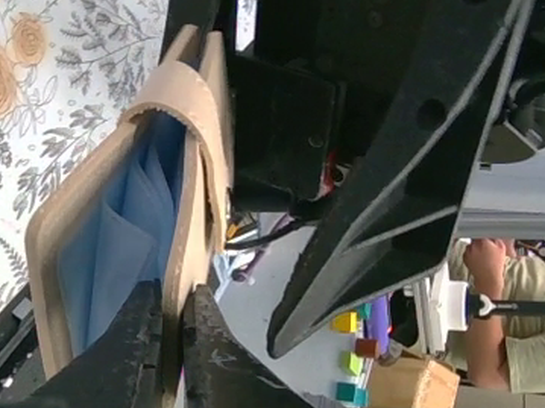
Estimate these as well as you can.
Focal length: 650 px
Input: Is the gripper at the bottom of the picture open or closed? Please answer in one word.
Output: Closed
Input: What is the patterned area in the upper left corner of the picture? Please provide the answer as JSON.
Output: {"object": "a white surface with a printed floral and leaf pattern"}
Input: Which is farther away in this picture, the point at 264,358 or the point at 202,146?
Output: the point at 264,358
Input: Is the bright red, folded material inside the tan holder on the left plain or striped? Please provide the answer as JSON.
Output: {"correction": "The folded material inside the tan holder is blue, not red.", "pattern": "plain"}
